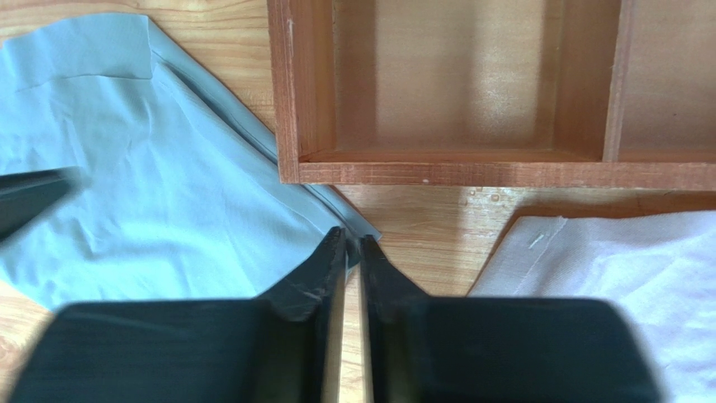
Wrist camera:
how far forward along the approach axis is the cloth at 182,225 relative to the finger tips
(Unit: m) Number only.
0.018
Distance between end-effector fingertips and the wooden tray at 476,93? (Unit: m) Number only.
0.075
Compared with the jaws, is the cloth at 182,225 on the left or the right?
left
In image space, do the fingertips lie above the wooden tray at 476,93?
no
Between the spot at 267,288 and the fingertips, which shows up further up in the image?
the fingertips
